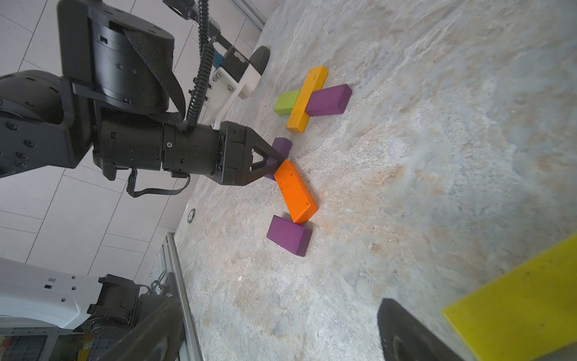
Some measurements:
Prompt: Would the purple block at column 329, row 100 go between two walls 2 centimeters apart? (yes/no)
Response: No.

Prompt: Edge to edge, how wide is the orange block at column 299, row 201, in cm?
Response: roughly 3.3 centimeters

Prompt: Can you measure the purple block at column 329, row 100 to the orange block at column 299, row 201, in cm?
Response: roughly 12.4 centimeters

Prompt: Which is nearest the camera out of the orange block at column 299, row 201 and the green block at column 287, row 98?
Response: Closer: the orange block

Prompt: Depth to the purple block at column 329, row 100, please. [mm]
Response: Roughly 253 millimeters.

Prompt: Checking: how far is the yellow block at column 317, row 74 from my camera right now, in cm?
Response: 29.4 centimeters.

